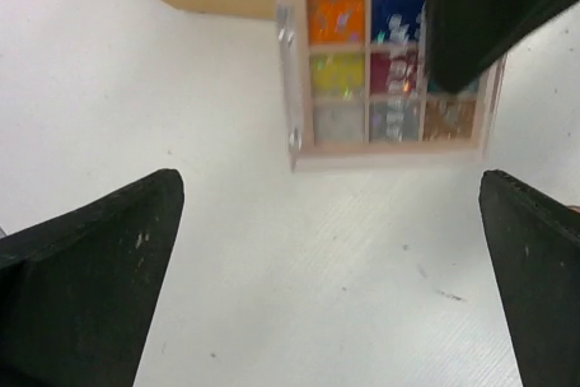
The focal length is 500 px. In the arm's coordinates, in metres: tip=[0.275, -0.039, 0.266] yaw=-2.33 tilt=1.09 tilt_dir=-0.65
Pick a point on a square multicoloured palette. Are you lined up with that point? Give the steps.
Square multicoloured palette: pixel (364, 71)
Where the gripper would land if it went straight down: (415, 210)
Offset right in the picture ≈ 0.009 m, after correcting for the viewing angle (in raw pixels, the point is left of the landing spot)
Offset up in the picture ≈ 0.037 m
Picture right, in the arm's axes = (cos(yaw), sin(yaw)) = (cos(-2.33), sin(-2.33)) = (-0.688, -0.725)
Picture up, in the arm's axes = (-sin(yaw), cos(yaw)) = (0.725, -0.688)
Move = offset right · picture right + offset up · picture up = 0.009 · (-0.688, -0.725) + 0.037 · (0.725, -0.688) = (0.021, -0.032) m
New position = tip + move = (0.275, -0.039) + (0.021, -0.032) = (0.296, -0.071) m
Distance to move = √(0.021² + (-0.032)²) = 0.038 m
Lined up (within 0.02 m)? 0.038 ≥ 0.02, so no
